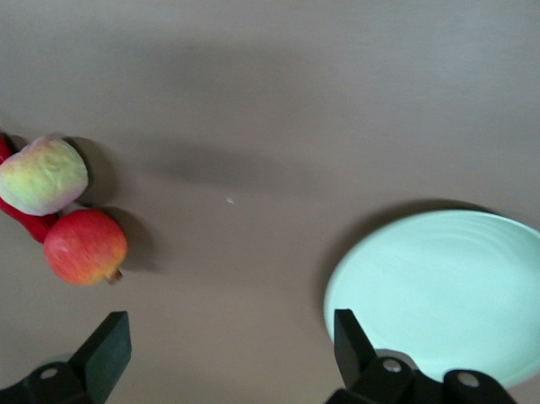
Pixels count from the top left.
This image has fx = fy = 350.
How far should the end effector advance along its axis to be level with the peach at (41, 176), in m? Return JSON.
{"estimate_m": 0.156}

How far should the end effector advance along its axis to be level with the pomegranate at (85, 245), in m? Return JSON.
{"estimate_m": 0.178}

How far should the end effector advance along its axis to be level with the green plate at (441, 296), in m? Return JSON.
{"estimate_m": 0.178}

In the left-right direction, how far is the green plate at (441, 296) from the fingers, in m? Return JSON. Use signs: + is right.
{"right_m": 0.202}

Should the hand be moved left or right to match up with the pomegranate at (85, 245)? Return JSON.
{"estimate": "left"}

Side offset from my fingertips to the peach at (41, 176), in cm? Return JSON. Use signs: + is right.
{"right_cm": -18.0}

